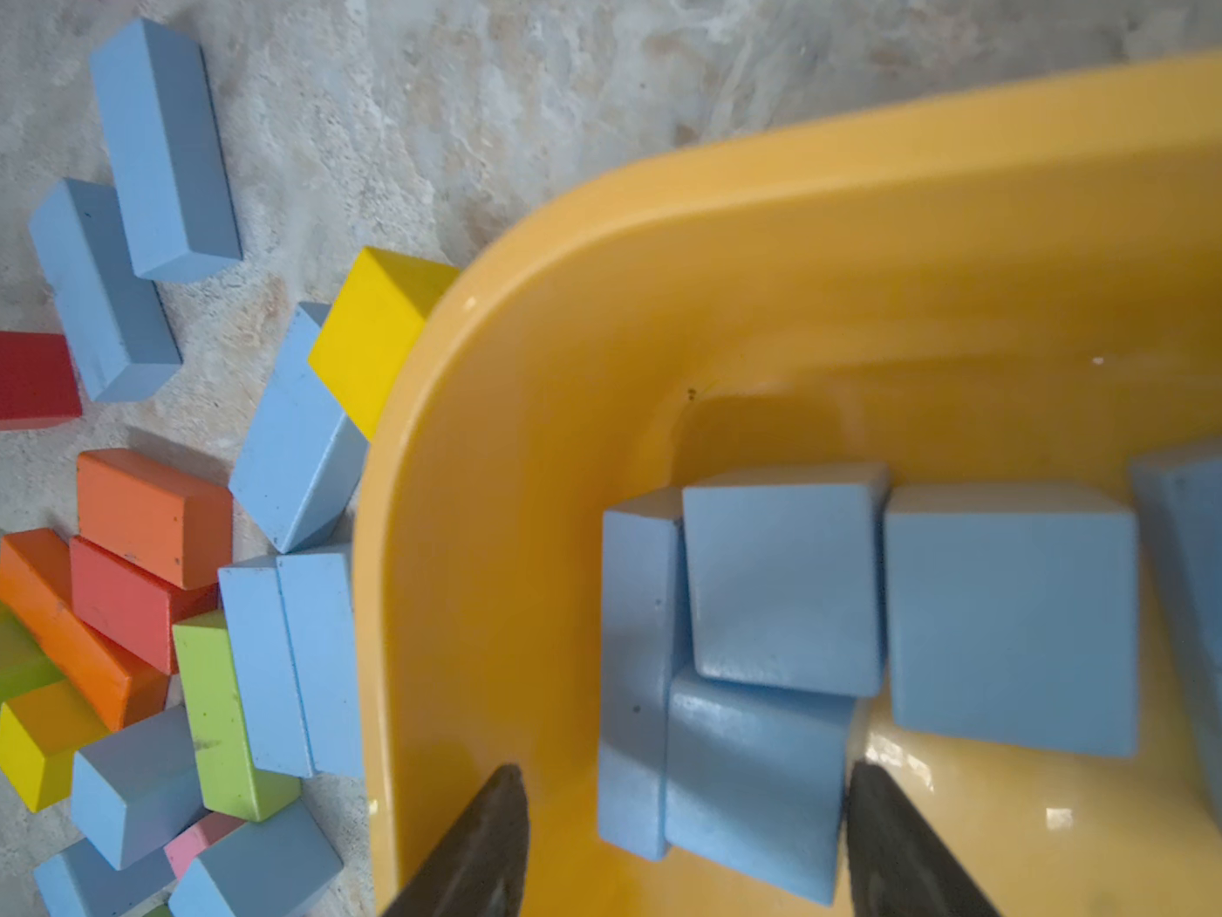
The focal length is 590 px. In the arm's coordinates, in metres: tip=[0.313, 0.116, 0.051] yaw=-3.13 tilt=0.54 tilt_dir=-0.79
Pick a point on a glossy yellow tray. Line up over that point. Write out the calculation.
Glossy yellow tray: pixel (508, 335)
Spot straight below the gripper: (703, 768)
Error right in the image ≈ -0.013 m
Error up in the image ≈ 0.065 m
Image right, in the arm's axes = (cos(yaw), sin(yaw)) = (cos(-3.13), sin(-3.13)) = (-1.000, -0.012)
Image up, in the arm's axes = (-sin(yaw), cos(yaw)) = (0.012, -1.000)
Move = error right × image right + error up × image up = -0.013 × (-1.000, -0.012) + 0.065 × (0.012, -1.000) = (0.014, -0.065) m
New position = tip + move = (0.313, 0.116) + (0.014, -0.065) = (0.327, 0.051) m
Length of the move = √(0.014² + (-0.065)²) = 0.066 m
Lined up already (within 0.02 m)? 0.066 ≥ 0.02, so no
